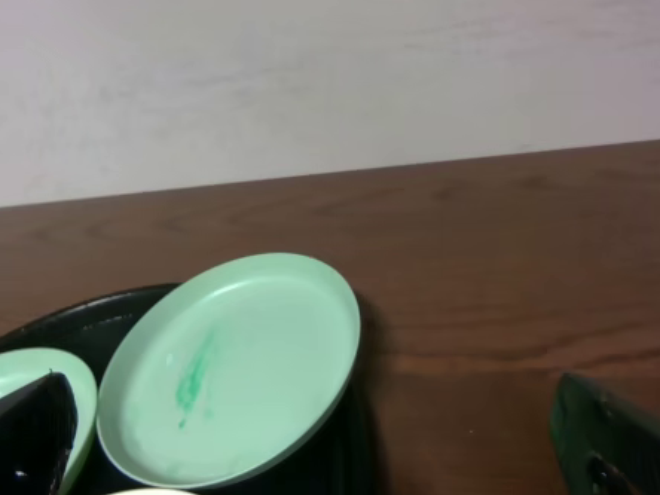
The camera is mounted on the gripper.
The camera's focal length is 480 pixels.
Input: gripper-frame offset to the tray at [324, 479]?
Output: Right: 10 mm, down: 151 mm, forward: 107 mm.
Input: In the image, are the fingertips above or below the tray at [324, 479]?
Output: Above.
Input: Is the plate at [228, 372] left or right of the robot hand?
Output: Left.
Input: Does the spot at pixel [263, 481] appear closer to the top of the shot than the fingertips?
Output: No.
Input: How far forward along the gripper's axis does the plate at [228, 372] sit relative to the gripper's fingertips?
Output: 183 mm.
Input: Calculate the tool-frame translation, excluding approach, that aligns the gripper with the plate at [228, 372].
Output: Left: 52 mm, down: 143 mm.
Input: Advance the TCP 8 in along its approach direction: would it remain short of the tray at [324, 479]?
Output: No.
